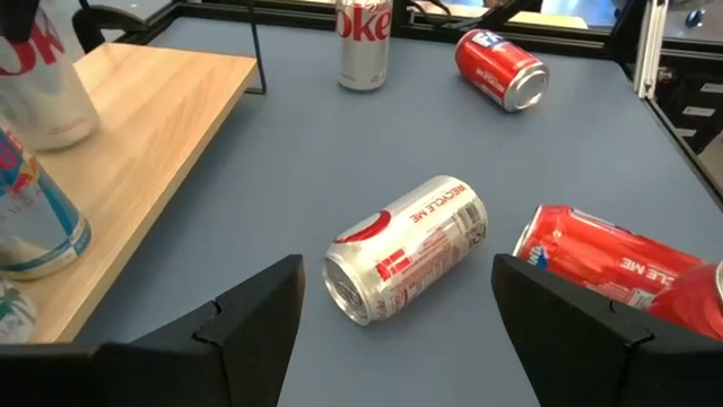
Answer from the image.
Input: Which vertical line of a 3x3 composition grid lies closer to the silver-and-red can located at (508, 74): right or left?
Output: right
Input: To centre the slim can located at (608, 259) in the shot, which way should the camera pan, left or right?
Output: right
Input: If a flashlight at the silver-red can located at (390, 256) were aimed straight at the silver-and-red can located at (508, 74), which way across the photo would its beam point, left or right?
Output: right
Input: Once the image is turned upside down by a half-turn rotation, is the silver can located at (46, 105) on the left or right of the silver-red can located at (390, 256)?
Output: right
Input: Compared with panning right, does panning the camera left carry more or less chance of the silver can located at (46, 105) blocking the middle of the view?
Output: more
